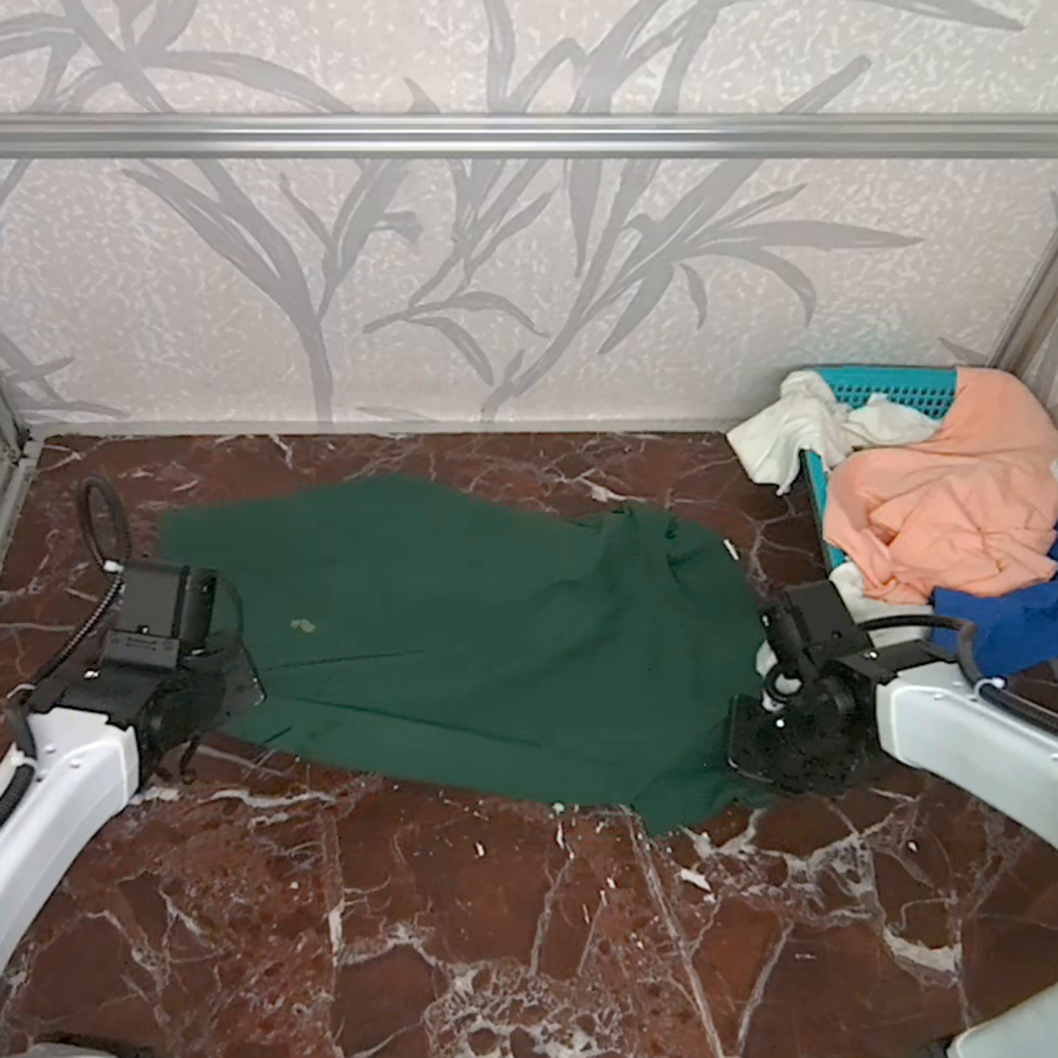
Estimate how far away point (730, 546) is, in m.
1.09
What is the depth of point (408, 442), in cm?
124.1
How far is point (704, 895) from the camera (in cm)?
88.3
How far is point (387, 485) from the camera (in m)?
1.20
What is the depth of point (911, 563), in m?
1.00
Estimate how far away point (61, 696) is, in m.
0.60
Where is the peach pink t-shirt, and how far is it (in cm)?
(968, 507), 103.5 cm
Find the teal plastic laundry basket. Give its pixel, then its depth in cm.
(929, 393), 117.3 cm
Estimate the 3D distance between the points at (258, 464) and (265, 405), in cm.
9.0
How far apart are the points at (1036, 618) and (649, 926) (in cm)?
45.0
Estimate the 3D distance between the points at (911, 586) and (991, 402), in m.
0.32
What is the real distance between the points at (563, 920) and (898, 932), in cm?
28.5
